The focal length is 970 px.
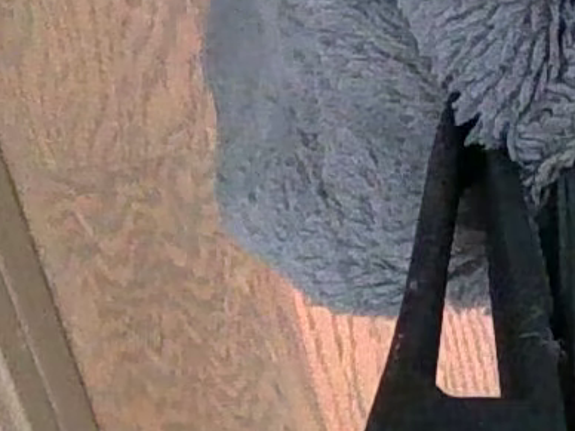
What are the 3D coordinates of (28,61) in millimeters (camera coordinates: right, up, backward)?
(-122, 75, -489)

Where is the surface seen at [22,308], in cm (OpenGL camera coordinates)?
(-13.2, -4.7, -52.9)

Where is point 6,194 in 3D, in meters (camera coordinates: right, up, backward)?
(-0.139, 0.012, -0.518)

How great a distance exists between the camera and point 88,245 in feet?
1.737

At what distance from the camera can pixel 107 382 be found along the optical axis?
1.861 ft

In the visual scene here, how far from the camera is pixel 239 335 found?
54.1 cm

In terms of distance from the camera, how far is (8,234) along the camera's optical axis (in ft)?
1.704

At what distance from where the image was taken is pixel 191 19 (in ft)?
1.528

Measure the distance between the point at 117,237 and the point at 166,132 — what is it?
67 millimetres

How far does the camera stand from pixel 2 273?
0.518 m

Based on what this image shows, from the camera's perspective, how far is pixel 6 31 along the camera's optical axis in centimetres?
48.4

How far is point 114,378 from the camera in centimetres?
56.6

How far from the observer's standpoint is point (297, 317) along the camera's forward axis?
0.530 metres
